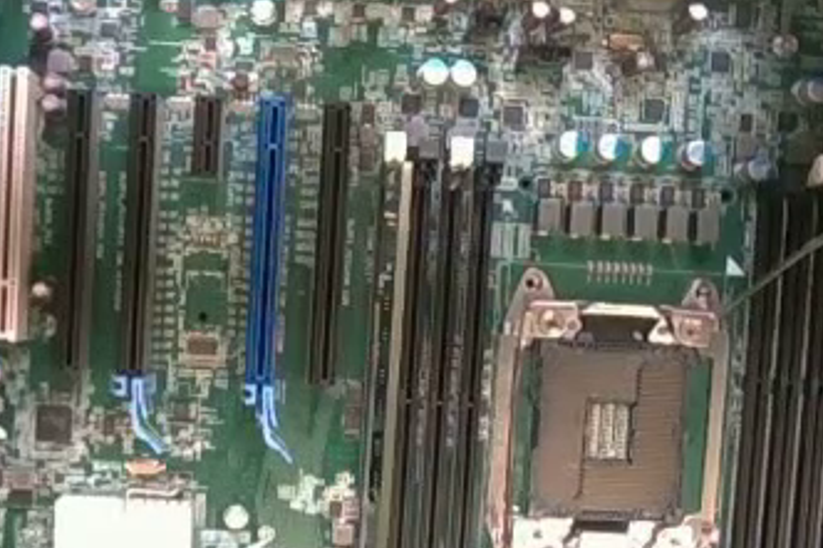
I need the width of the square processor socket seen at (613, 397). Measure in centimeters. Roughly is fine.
about 5 centimeters
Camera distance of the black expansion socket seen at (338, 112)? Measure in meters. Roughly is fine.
about 0.31 meters
